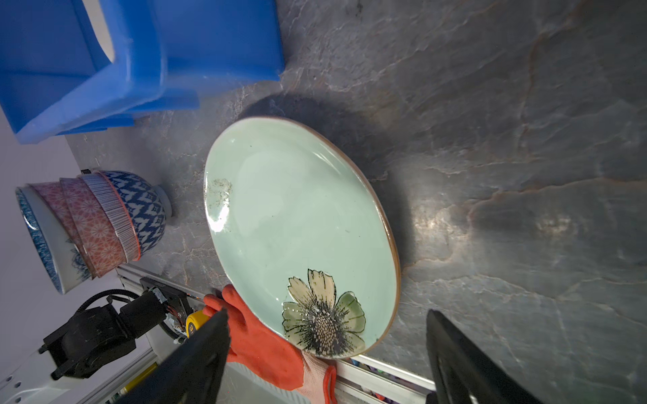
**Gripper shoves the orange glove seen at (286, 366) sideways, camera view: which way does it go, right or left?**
left

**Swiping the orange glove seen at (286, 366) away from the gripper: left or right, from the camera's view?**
left

